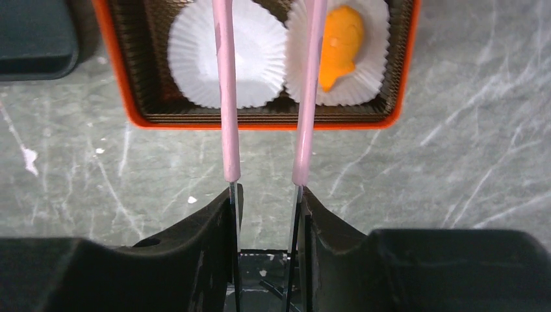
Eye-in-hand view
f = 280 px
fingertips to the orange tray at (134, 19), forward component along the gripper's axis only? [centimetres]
12.4 cm.
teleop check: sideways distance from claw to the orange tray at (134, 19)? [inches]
4.0 in to the left.
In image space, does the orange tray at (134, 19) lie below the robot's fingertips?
No.
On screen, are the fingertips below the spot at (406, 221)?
No.
